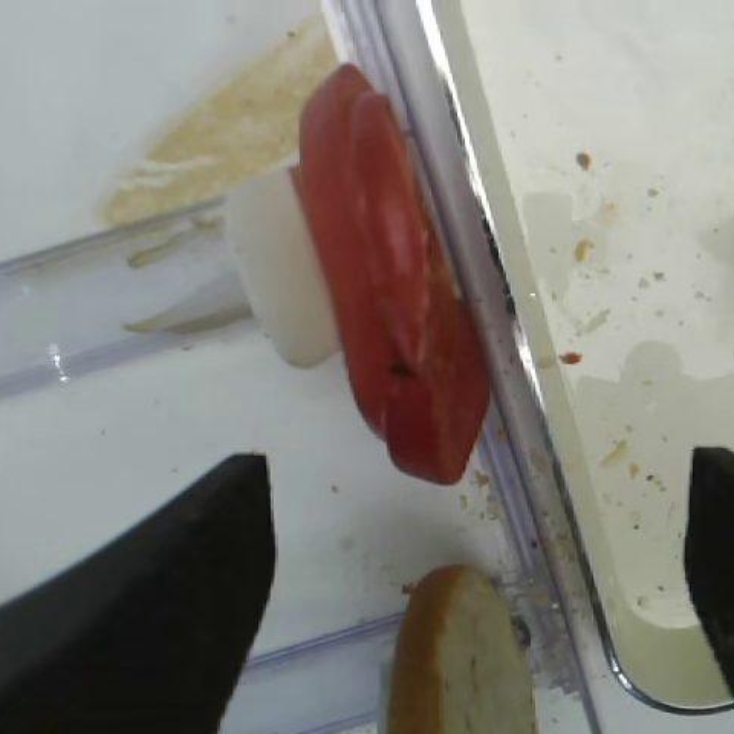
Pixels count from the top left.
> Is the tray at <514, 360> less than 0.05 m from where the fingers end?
Nope.
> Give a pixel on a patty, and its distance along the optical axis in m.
Patty not visible.
